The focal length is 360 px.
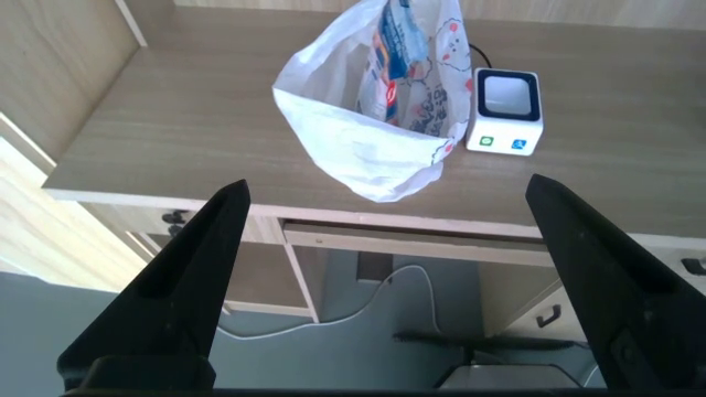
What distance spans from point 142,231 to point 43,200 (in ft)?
0.622

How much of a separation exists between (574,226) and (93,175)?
600mm

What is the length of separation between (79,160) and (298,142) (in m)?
0.322

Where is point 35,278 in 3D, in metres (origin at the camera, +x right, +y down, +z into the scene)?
(-1.107, 0.252, 1.252)

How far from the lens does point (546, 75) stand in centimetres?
64.4

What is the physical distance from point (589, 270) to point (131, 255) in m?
0.911

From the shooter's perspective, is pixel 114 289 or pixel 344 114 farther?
pixel 114 289

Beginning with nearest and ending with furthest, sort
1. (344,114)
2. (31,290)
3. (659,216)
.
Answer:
(344,114) < (659,216) < (31,290)

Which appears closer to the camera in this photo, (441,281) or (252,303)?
(252,303)

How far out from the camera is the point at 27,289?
4.024 ft

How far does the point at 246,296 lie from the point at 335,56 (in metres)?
0.736

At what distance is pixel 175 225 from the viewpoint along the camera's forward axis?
22.17 inches

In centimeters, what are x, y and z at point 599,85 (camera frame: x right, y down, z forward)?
(43.2, -21.2, 63.2)

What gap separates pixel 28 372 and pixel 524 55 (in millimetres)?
1562

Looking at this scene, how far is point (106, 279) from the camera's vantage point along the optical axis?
1.026 meters

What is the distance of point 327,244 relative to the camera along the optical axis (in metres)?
0.612

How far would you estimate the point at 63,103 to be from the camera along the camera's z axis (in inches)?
21.80

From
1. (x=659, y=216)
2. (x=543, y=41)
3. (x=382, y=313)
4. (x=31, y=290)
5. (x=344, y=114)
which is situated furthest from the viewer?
(x=31, y=290)

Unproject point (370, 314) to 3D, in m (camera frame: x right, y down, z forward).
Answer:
(0.052, 0.337, 1.122)

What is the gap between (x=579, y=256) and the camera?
3.87 inches

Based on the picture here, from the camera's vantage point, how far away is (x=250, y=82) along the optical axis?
627 millimetres

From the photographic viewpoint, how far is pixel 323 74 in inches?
21.64

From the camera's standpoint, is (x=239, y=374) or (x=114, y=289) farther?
(x=114, y=289)
